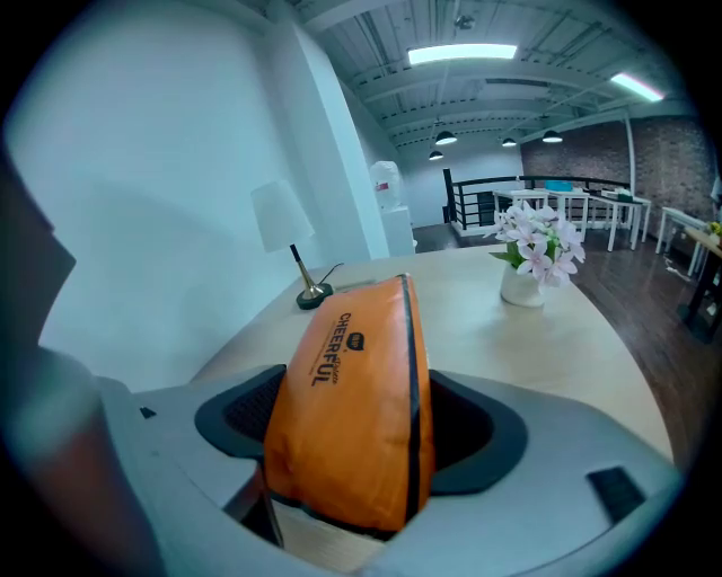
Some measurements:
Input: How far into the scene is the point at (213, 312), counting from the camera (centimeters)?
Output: Approximately 45.1 cm.
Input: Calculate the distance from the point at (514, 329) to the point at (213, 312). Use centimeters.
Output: I'd say 78.5 cm.
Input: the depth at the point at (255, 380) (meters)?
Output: Approximately 0.077 m.
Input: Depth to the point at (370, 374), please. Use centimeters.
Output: Close to 8.8 cm.
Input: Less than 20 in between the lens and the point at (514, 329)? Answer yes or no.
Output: yes
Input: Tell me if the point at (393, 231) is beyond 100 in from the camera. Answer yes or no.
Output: no
